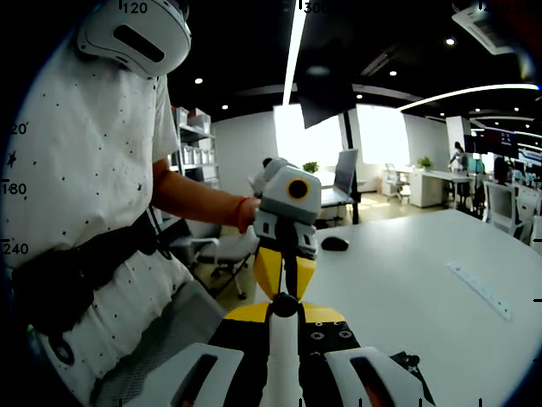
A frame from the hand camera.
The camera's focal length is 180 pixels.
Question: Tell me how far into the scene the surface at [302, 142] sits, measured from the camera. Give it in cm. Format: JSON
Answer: {"estimate_cm": 414}

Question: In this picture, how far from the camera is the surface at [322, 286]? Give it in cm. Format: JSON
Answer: {"estimate_cm": 42}

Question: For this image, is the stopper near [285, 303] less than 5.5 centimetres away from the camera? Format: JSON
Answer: {"estimate": false}

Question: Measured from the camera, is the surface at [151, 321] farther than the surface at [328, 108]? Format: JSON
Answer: {"estimate": false}

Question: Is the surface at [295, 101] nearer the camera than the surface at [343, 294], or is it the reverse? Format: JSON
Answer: {"estimate": "surface at [343, 294]"}

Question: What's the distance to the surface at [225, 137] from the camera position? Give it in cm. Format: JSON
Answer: {"estimate_cm": 426}

